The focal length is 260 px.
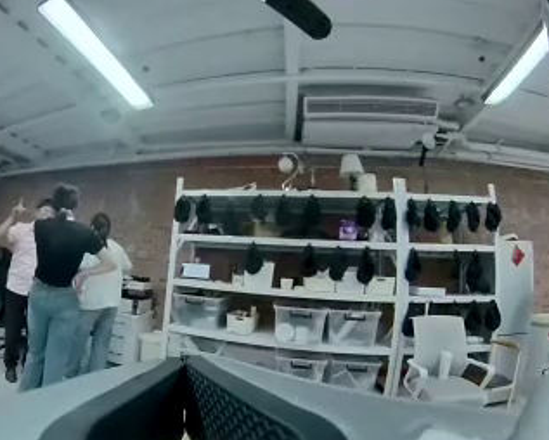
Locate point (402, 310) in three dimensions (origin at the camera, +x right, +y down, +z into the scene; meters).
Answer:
(1.087, 0.727, 2.161)

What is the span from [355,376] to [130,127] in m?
3.631

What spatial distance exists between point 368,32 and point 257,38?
0.850 metres

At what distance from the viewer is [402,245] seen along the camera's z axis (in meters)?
2.256

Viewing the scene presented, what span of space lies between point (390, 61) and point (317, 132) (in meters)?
0.944

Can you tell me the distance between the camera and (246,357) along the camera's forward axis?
248.8 cm

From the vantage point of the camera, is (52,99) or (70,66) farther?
(52,99)

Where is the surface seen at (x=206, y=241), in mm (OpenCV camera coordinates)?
(-603, 199, 2332)

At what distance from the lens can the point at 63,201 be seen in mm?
1248

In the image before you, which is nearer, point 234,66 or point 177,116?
point 234,66

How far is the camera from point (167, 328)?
83.95 inches

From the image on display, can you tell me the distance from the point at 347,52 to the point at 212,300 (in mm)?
2394

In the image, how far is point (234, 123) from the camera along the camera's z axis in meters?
3.050

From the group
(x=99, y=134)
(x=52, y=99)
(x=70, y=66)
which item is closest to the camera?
(x=70, y=66)

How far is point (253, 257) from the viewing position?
86.74 inches

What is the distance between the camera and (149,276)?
2.844m

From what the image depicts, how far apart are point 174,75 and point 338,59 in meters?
1.467

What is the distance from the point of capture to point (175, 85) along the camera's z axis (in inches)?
87.50

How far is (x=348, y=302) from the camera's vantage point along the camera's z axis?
8.041 ft

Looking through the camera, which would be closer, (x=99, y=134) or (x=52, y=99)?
(x=52, y=99)

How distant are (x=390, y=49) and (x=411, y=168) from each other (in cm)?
143.9

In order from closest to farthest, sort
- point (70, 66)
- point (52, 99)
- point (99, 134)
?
point (70, 66), point (52, 99), point (99, 134)

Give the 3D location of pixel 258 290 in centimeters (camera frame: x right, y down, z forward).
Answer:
(-11.6, 59.2, 221.0)
